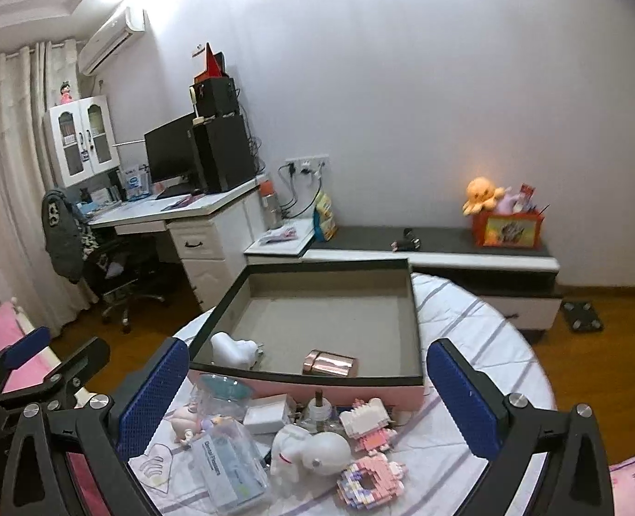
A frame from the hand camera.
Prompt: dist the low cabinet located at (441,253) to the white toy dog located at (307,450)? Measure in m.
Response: 1.081

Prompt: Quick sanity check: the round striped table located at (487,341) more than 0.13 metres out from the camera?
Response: yes

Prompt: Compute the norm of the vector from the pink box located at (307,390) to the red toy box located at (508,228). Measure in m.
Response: 1.166

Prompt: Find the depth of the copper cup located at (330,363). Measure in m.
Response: 0.287

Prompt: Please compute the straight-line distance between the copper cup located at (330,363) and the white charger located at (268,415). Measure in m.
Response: 0.086

